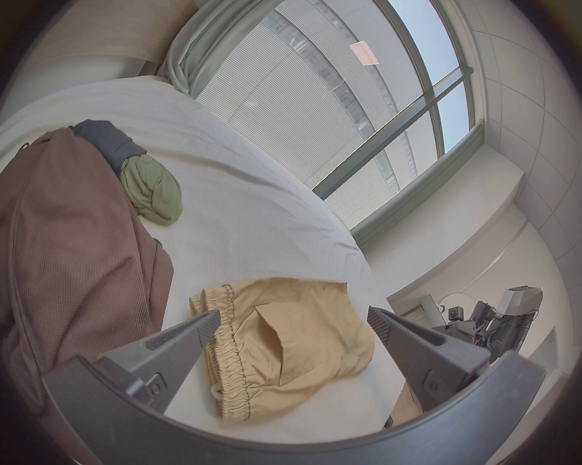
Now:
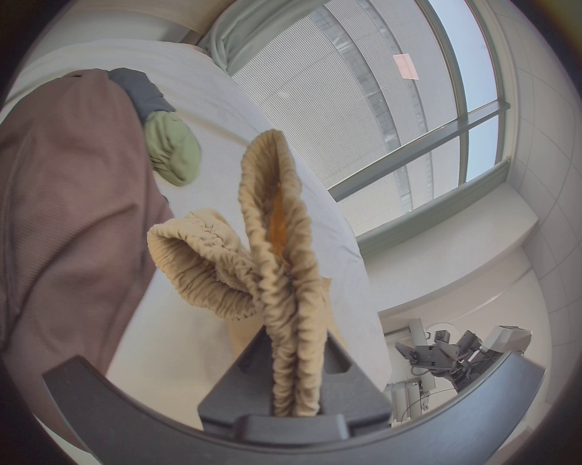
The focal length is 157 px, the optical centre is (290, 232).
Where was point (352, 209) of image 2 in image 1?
[340, 203]
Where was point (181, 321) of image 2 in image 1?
hidden
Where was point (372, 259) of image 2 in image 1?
[370, 248]
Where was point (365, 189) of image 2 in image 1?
[349, 181]
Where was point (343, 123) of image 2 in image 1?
[315, 122]
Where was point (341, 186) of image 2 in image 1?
[325, 183]
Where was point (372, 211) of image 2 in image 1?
[360, 200]
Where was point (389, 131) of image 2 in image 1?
[361, 119]
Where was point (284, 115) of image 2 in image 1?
[255, 125]
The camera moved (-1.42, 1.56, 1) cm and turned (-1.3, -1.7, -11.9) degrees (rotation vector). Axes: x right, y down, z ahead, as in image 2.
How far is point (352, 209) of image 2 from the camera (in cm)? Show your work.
Match in image 1: (340, 203)
Lens distortion: small
Corrected for the turn = (340, 203) rotated by (1.3, 1.7, 11.9) degrees = (351, 211)
Shift in y = 211 − 209 = 2 px, too small to triangulate
Estimated depth ≈ 160.0 cm
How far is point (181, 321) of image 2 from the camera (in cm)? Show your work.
Match in image 1: hidden, so can't triangulate
Estimated depth ≈ 13.6 cm
